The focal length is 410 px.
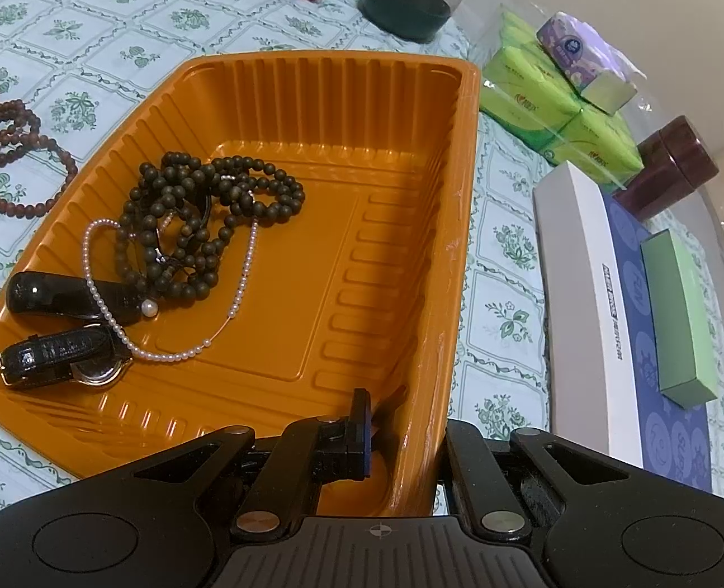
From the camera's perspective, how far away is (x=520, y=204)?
1.296ft

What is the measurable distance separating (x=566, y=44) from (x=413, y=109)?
1.253 ft

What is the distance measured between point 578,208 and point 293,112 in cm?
28.0

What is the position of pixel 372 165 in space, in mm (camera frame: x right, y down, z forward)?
(6, -82, 256)

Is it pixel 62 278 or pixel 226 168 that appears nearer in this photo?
pixel 62 278

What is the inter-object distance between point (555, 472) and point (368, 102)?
0.774 ft

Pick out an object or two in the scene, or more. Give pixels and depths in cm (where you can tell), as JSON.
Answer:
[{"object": "dark bead necklace", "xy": [202, 221]}, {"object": "black watch", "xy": [56, 355], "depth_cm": 14.7}, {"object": "green box", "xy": [677, 318], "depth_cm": 33.3}, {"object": "brown jar", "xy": [670, 167], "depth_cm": 46.8}, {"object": "pearl strand", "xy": [162, 357]}, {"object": "orange tray", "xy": [437, 226], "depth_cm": 14.4}]

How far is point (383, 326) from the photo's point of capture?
0.195 m

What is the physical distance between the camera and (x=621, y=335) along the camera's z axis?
0.311 meters

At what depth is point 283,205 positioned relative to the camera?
23.2cm

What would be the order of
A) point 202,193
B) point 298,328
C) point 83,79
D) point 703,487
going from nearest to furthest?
point 298,328
point 202,193
point 83,79
point 703,487

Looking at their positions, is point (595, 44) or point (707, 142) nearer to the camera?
point (595, 44)

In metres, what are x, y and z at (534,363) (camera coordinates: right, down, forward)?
(0.142, 0.057, 0.320)

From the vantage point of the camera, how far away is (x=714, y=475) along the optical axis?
0.437 meters

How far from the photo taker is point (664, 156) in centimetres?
47.1

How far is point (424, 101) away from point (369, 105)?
0.035 meters

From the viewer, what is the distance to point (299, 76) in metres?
0.239

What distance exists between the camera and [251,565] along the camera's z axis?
45 millimetres
